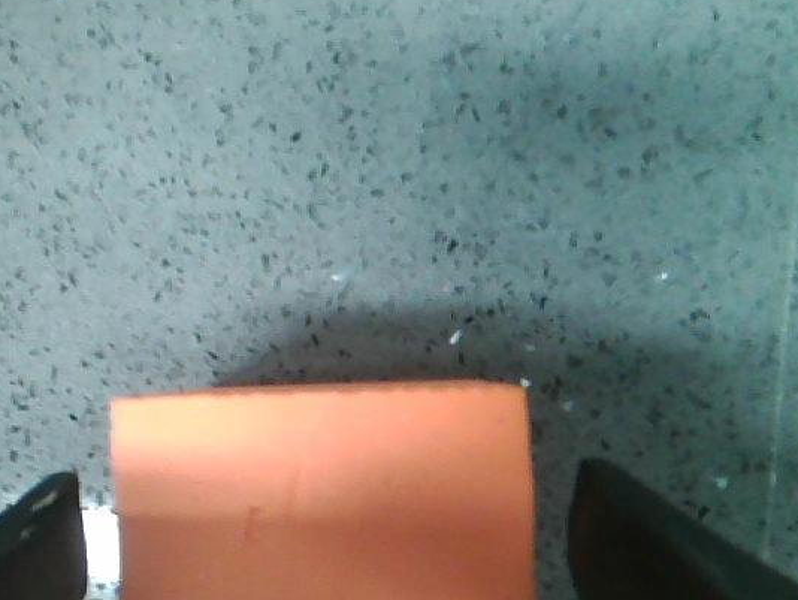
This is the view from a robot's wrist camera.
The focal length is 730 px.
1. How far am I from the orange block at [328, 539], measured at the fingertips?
It measures 16mm.
